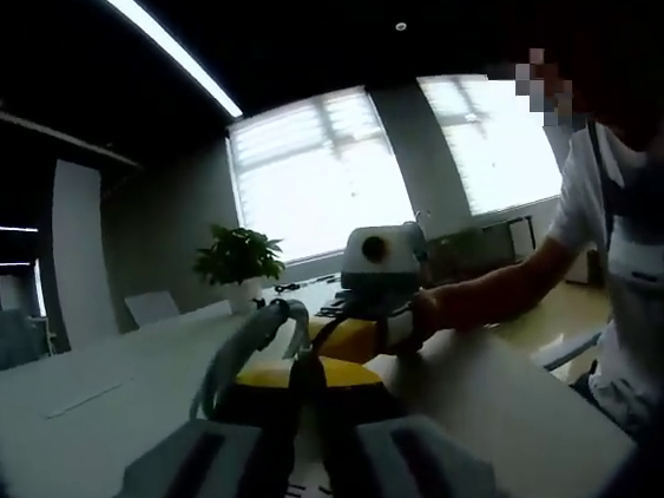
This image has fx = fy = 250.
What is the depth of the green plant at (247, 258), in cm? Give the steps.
Actual size ~ 35.7 cm
Opposite edges: (199, 252), (282, 263)
Apparent size = sqrt((282 - 199)**2 + (263 - 252)**2) = 84 px
Distance from the camera = focal length * actual size / apparent size = 250 * 35.7 / 84 = 106.2 cm
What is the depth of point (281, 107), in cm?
268.2
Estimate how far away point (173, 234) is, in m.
2.96
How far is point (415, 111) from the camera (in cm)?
234.4
